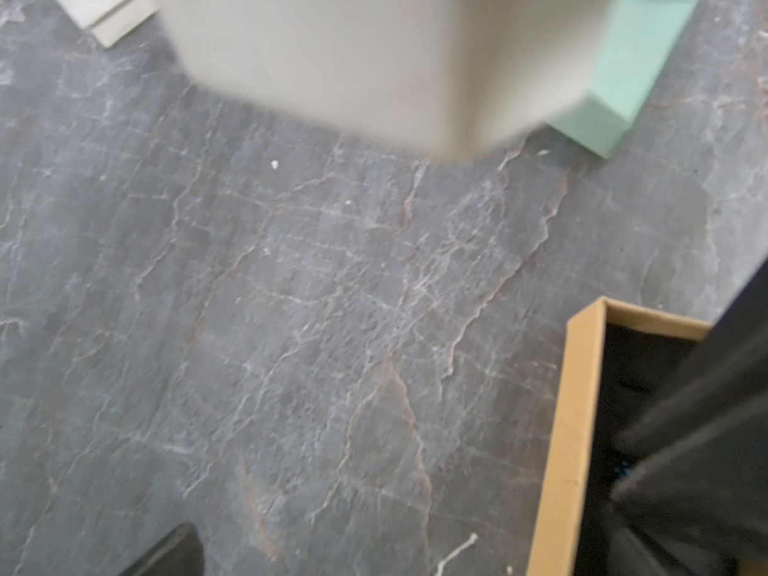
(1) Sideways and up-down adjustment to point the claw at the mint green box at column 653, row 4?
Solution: 7.5 cm to the right and 10.4 cm up
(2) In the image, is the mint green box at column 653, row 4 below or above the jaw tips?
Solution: above
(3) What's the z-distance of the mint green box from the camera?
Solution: 12.9 cm
